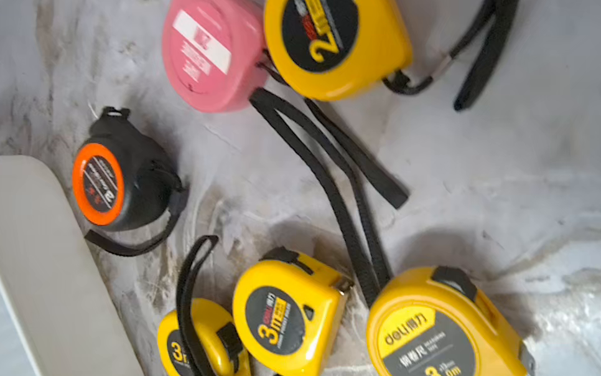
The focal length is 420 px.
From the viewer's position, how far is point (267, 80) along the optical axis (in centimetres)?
21.7

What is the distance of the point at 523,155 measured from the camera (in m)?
0.15

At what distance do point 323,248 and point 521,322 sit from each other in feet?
0.32

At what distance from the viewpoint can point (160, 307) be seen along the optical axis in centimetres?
30.5

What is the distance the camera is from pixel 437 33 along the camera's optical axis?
0.544ft

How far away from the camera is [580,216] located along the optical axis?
147mm

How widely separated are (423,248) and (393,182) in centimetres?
3.1

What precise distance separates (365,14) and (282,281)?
117mm

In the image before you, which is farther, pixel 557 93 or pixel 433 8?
pixel 433 8

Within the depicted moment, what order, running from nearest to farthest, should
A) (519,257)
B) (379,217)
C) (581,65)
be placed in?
(581,65) → (519,257) → (379,217)

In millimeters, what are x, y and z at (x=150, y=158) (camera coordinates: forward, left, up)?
(246, 83, 16)

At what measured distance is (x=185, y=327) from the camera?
0.24 meters

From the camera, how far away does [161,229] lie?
28.8 centimetres

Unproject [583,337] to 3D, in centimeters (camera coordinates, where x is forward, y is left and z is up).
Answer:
(15.4, -11.1, -5.5)

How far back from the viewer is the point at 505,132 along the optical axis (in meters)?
0.16

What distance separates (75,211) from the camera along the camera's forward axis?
13.56 inches

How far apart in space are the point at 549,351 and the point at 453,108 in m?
0.10

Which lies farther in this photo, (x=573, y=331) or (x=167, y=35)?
(x=167, y=35)

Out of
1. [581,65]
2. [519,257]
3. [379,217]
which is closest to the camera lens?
[581,65]

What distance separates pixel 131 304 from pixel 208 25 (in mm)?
208

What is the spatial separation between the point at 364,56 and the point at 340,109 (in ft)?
0.13

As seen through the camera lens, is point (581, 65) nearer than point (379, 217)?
Yes

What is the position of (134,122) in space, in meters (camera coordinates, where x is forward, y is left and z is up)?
(0.285, 0.106, 0.040)
